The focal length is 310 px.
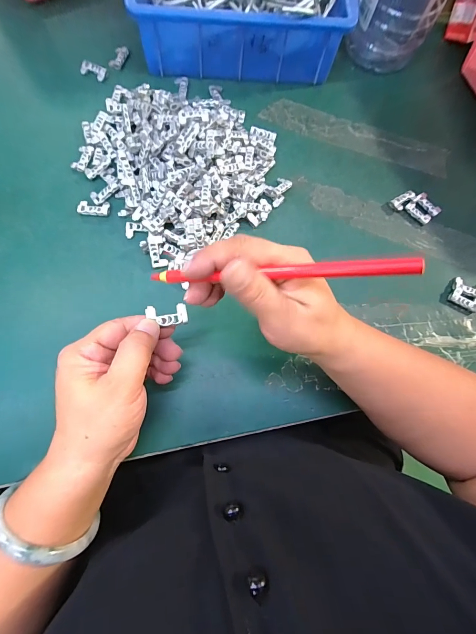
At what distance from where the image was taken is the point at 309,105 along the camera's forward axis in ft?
1.271

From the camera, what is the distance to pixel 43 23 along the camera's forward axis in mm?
392

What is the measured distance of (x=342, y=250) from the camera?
13.13 inches

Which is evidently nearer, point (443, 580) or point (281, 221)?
point (443, 580)

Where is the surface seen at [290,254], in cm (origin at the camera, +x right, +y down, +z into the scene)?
(3.2, -3.8, 19.1)

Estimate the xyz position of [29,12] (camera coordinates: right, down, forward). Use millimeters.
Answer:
(-264, -385, 393)

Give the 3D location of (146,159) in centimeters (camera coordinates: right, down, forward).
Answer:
(-9.4, -16.3, 32.1)

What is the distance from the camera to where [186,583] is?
0.160m

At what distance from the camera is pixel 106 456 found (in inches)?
7.85

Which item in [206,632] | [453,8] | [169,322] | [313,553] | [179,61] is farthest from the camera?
[453,8]

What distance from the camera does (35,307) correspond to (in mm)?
297

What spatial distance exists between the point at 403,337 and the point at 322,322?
160mm

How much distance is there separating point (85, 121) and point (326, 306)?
34.4cm

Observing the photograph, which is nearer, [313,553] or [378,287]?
[313,553]

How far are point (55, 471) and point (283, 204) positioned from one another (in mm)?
312

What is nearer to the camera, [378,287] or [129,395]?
[129,395]

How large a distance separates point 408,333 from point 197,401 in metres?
0.220

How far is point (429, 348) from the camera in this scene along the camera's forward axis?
0.312 m

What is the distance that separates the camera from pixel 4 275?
30.1cm

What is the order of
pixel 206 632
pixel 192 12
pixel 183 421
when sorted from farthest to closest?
pixel 192 12 → pixel 183 421 → pixel 206 632

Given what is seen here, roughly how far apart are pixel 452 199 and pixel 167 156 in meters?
0.321

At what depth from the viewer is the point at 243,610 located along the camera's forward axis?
0.458 feet

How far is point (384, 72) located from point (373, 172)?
0.543ft
